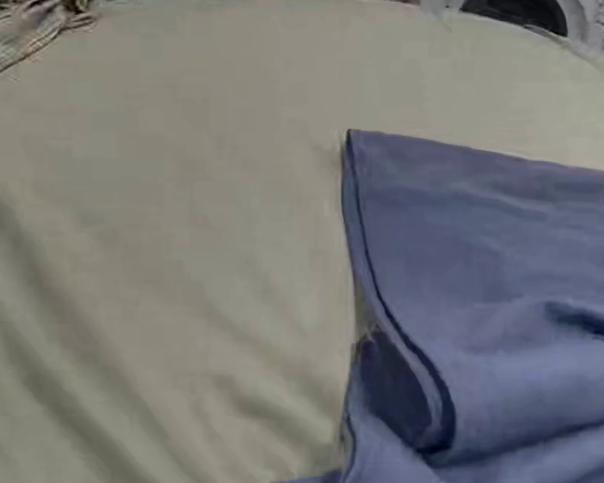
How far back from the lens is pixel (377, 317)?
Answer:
5.9 in
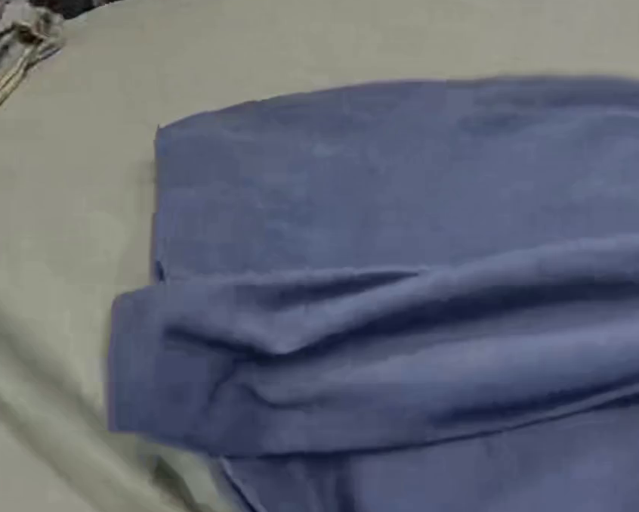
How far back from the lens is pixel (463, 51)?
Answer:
10.8 in
